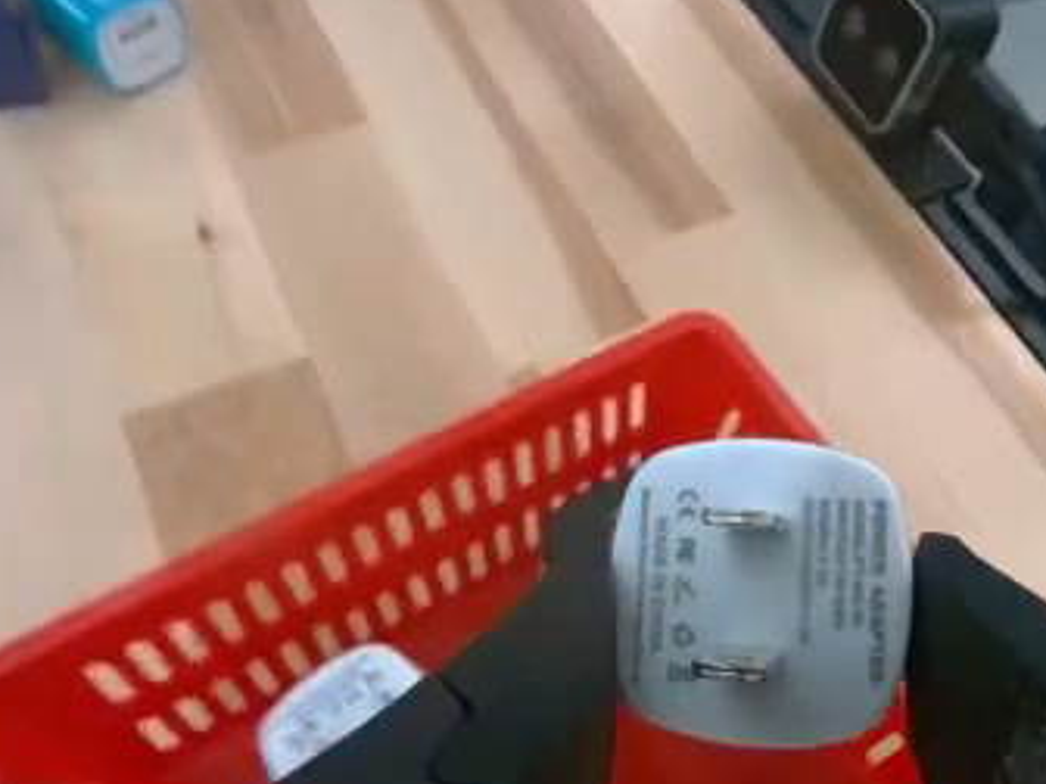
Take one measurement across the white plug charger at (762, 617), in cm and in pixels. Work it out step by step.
Physical size ≈ 3.0 cm
Edge pixels: (762, 440), (762, 745)
Size in pixels = 745 - 440 = 305 px
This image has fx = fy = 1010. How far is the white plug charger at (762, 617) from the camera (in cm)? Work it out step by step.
Depth = focal length * physical size / size in pixels = 1010 * 3.0 / 305 = 9.9 cm
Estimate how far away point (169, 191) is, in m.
0.283
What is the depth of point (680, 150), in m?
0.318
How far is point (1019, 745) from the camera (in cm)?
7.5
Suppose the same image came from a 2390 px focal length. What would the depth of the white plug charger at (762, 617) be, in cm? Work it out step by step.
Depth = focal length * physical size / size in pixels = 2390 * 3.0 / 305 = 23.5 cm
